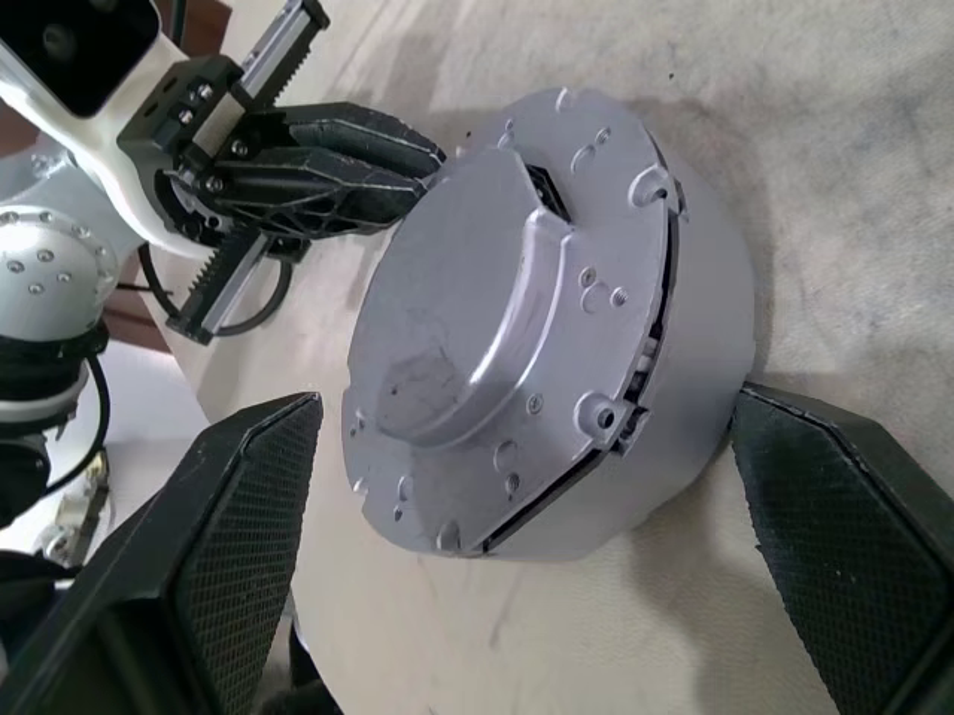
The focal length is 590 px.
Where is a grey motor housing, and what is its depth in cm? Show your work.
Position in the image: (552, 356)
Edges: (469, 556), (640, 123)
Apparent size = sqrt((640 - 469)^2 + (556 - 123)^2) = 466 px
Actual size ≈ 7.4 cm
Distance from the camera = focal length * actual size / apparent size = 590 * 7.4 / 466 = 9.4 cm
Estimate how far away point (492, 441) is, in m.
0.10
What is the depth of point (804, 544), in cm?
7.6
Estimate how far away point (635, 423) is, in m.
0.08
